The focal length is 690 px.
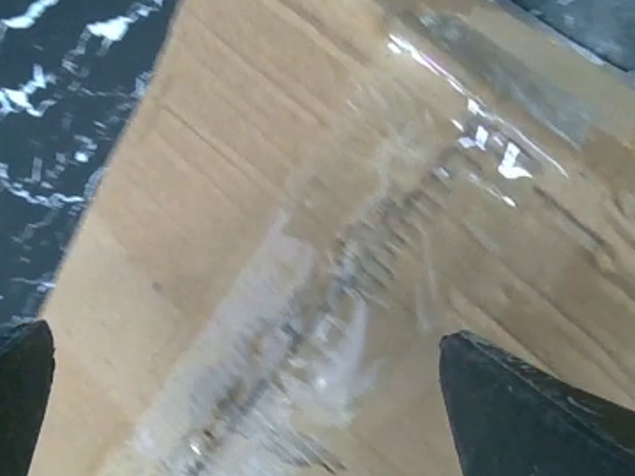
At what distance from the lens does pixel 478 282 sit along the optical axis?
150 millimetres

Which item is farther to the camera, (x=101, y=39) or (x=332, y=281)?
(x=101, y=39)

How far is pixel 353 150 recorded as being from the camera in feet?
0.507

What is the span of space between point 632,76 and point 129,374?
22.7 centimetres

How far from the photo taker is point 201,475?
20.6 cm

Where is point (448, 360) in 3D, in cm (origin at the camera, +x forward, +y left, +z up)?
(14.4, -2.7, -2.5)

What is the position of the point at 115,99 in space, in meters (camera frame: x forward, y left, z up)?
(0.408, 0.122, 0.083)

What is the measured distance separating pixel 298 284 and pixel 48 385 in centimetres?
6.4

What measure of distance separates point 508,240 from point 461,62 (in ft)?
0.123

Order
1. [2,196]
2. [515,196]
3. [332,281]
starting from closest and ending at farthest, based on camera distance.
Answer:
[515,196], [332,281], [2,196]

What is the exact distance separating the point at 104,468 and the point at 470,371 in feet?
0.484

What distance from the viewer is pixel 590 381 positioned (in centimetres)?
14.6

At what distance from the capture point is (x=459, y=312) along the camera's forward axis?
154mm

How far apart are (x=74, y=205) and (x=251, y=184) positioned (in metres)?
0.313

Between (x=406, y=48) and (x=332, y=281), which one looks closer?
(x=406, y=48)

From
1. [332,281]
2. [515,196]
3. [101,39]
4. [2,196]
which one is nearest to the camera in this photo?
[515,196]

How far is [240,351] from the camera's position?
186 mm

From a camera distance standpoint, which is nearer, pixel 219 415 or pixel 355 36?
pixel 355 36

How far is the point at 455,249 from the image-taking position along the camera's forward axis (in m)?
0.150

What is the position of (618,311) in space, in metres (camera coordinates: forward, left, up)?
(0.139, -0.058, -0.014)

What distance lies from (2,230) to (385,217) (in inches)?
16.29

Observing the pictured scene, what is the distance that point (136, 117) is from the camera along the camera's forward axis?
181 mm

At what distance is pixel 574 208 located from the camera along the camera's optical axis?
13.7 centimetres
